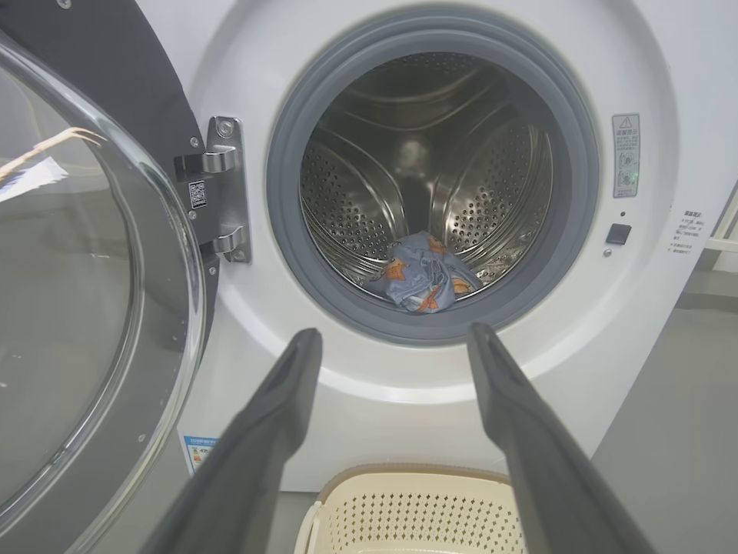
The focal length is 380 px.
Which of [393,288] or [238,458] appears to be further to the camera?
[393,288]

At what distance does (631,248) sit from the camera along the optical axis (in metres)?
0.38

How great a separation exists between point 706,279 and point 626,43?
59.96 inches

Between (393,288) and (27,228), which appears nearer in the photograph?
(27,228)

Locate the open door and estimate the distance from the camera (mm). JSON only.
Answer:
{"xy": [28, 292], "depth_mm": 211}

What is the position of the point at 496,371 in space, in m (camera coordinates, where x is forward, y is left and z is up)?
(0.079, -0.028, -0.021)

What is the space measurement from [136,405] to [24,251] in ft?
0.40

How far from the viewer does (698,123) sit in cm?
31.1

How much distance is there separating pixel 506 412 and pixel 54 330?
10.55 inches

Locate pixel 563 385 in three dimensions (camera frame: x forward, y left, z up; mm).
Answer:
(448, -250, -140)

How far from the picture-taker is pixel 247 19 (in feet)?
1.04

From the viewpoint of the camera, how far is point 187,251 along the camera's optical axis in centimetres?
22.2

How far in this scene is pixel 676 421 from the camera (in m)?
0.75

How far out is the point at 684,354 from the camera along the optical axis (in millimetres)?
990

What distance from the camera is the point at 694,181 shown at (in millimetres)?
333

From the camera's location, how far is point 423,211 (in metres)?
0.73

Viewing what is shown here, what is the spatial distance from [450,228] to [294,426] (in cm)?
69.6
